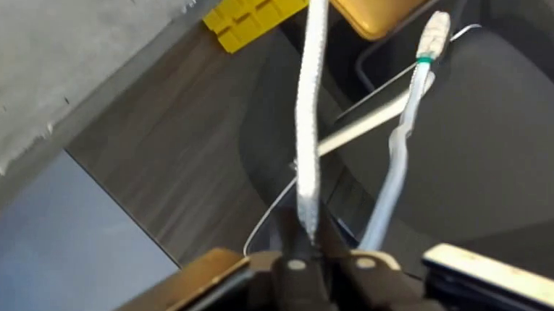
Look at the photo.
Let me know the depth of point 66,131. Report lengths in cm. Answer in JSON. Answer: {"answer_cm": 41.1}
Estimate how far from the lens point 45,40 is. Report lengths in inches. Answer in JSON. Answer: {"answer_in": 16.2}
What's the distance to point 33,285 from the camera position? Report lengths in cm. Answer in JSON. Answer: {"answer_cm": 100.0}
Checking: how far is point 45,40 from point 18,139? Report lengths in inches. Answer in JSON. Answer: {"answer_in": 3.5}
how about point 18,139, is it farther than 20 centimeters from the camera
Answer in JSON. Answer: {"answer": true}
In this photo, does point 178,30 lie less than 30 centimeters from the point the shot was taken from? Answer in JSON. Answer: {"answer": false}
